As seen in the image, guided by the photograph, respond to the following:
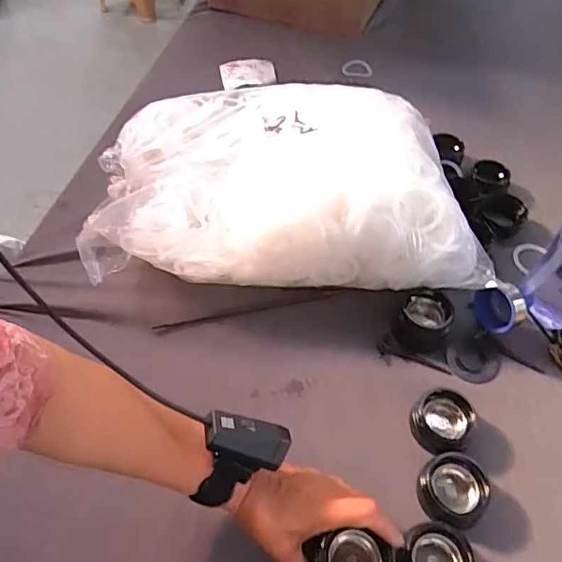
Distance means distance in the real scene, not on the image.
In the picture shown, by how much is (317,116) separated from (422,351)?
1.046 feet

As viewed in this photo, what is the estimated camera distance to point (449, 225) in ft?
1.832

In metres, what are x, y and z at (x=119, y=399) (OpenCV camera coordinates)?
(-0.126, 0.092, 0.391)

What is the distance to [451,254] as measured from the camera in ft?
1.847

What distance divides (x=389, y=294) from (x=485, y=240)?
0.553ft

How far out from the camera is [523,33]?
1.179m

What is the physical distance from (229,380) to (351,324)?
0.165m

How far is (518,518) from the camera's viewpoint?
1.618ft

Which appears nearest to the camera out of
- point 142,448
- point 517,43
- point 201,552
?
point 142,448

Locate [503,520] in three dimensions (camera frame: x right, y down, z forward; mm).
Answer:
(218, 235, 496)

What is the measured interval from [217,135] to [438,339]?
39.0 centimetres

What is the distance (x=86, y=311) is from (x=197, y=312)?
14.1cm

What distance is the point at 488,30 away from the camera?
3.800 feet

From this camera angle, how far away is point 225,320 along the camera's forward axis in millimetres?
627

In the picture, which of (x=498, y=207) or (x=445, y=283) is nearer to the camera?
(x=445, y=283)

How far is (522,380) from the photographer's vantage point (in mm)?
585

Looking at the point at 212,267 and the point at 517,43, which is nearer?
the point at 212,267

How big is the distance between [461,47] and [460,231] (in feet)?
2.629

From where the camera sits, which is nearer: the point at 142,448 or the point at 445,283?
the point at 142,448

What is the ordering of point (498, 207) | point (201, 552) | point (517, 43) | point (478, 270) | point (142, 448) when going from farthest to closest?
point (517, 43) → point (498, 207) → point (478, 270) → point (201, 552) → point (142, 448)

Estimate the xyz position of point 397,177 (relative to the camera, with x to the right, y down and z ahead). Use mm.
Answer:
(133, -118, 560)

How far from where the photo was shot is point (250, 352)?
60.3cm

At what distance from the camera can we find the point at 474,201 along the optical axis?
0.738 meters
